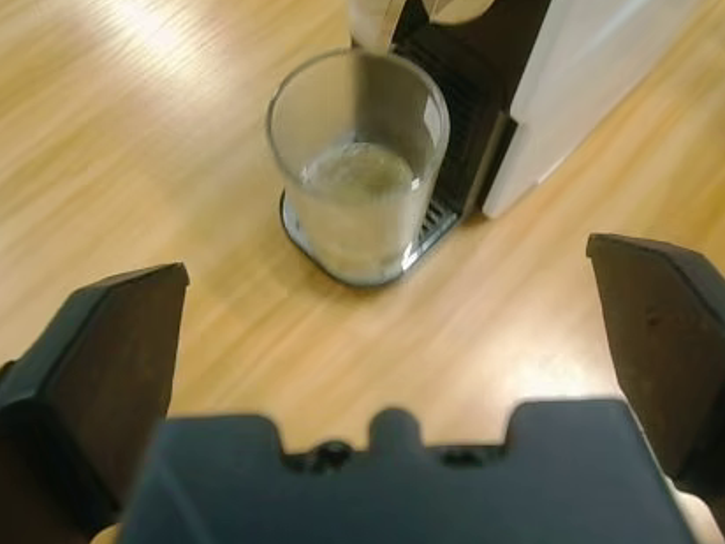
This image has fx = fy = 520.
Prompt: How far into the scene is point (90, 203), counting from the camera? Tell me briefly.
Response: Roughly 31.7 cm.

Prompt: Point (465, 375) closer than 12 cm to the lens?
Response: no

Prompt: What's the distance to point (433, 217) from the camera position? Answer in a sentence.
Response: It's about 28.6 cm away.

